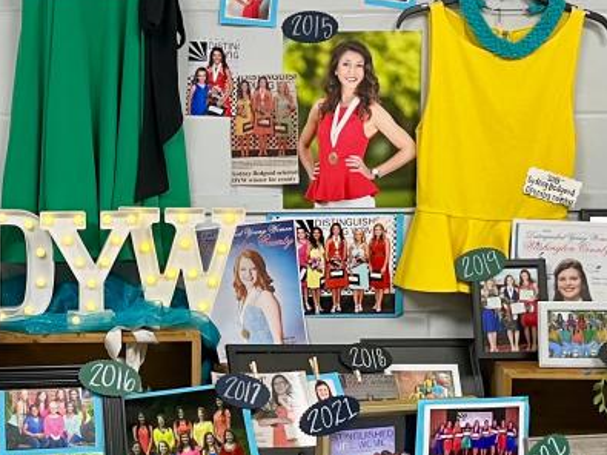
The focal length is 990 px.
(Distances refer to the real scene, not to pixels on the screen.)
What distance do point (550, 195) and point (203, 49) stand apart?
762mm

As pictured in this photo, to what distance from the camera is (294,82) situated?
2.06 meters

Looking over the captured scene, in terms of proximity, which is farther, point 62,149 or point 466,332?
point 466,332

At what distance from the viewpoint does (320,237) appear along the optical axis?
2100 mm

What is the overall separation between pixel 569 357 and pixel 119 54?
1.02m

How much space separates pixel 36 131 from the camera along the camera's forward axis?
1.89m

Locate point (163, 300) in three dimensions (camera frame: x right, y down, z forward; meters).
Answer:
(-0.27, 0.14, 1.90)

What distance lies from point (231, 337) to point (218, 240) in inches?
8.7

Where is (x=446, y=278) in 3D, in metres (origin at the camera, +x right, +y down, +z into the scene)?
(0.28, 0.10, 2.07)

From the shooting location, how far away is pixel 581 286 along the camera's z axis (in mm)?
2016

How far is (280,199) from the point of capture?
209 cm

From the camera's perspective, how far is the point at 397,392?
186 centimetres

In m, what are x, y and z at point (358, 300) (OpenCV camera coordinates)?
(0.11, 0.15, 2.13)

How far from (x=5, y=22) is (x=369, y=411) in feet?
3.38

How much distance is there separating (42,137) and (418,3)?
2.70 feet

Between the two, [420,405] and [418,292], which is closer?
[420,405]

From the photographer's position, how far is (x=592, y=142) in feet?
7.24

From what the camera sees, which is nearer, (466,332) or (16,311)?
(16,311)

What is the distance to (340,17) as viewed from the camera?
206 centimetres

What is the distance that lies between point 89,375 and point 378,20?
0.96 m

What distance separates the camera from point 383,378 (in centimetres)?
186
